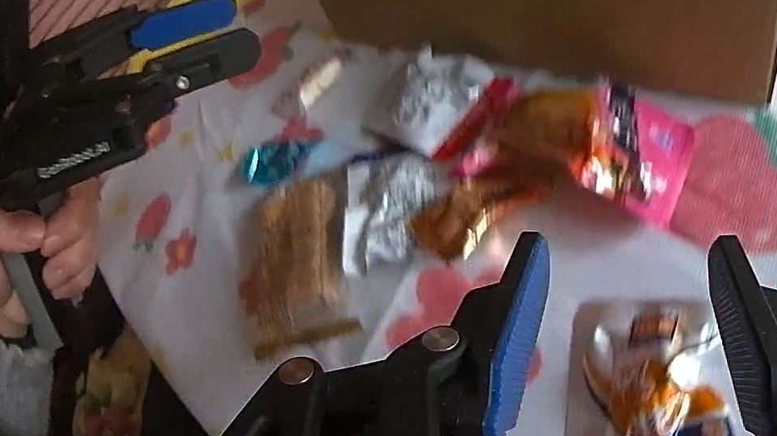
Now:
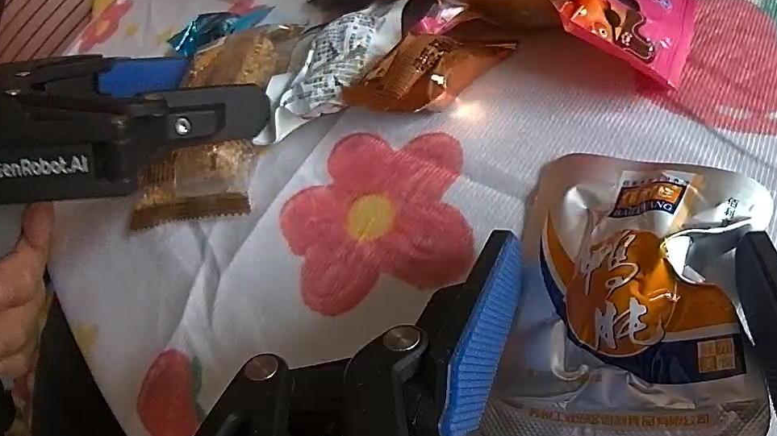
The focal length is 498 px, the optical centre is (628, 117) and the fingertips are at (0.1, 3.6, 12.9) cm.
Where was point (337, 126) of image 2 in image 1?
[413, 263]
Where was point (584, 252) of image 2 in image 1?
[616, 374]
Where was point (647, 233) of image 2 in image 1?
[657, 361]
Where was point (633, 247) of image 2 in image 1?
[649, 370]
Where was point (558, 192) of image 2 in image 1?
[588, 330]
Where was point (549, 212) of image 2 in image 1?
[585, 346]
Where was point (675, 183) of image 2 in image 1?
[670, 317]
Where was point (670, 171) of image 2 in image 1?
[665, 307]
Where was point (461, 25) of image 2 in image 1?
[497, 170]
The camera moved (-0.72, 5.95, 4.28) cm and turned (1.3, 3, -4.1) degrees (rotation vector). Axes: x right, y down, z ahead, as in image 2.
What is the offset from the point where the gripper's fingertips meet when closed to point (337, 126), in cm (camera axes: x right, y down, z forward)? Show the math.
Match in image 1: (413, 263)
Lens distortion: too large to triangulate
Depth by eye ≈ 15.7 cm
Right of the camera ≈ -10.4 cm
Down from the camera ≈ 0.3 cm
Offset = (right, down, depth) - fingertips = (-10.4, 0.3, 15.7) - (0.1, 3.6, 12.9) = (-10.5, -3.3, 2.8) cm
Would the fingertips close on that exact spot? no
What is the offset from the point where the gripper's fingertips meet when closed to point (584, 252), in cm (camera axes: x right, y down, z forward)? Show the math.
Match in image 1: (616, 374)
Lens distortion: too large to triangulate
Depth by eye ≈ 11.4 cm
Right of the camera = (x - centre x) * depth / focal length = (584 - 628) * 11.4 / 498 = -1.0 cm
Down from the camera = (y - centre y) * depth / focal length = (252 - 117) * 11.4 / 498 = 3.1 cm
Offset = (right, down, depth) - fingertips = (-1.0, 3.1, 11.4) - (0.1, 3.6, 12.9) = (-1.1, -0.5, -1.5) cm
Would the fingertips close on that exact spot? yes
